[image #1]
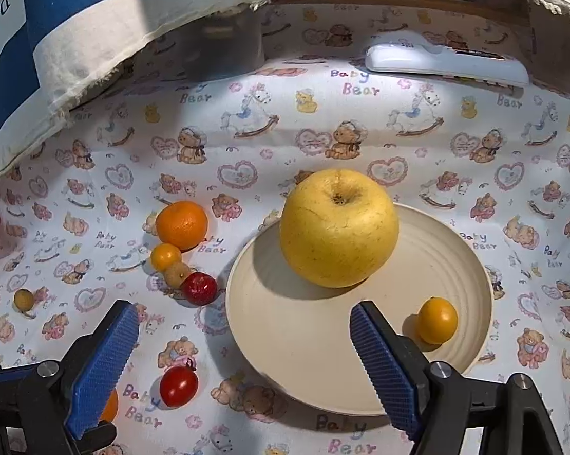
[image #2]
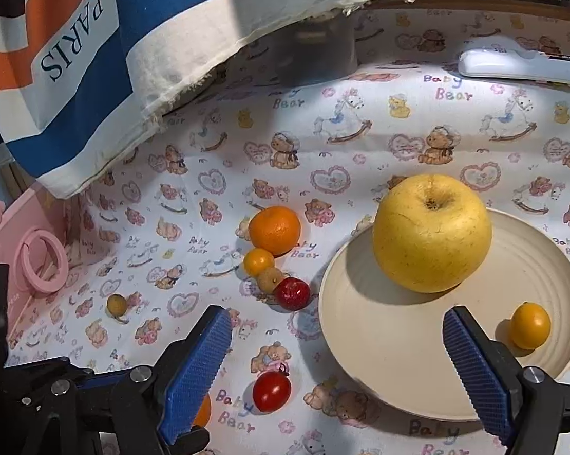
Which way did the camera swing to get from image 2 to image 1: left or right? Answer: Right
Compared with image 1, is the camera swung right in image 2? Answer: No
